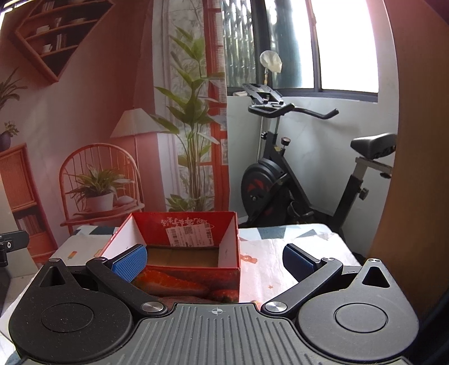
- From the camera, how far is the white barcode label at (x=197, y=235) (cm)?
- 60.1 cm.
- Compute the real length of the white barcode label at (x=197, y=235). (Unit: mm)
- 131 mm.
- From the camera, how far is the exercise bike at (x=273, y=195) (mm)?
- 1250 mm.
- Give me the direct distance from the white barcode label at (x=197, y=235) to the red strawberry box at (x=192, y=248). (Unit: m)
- 0.052 m.
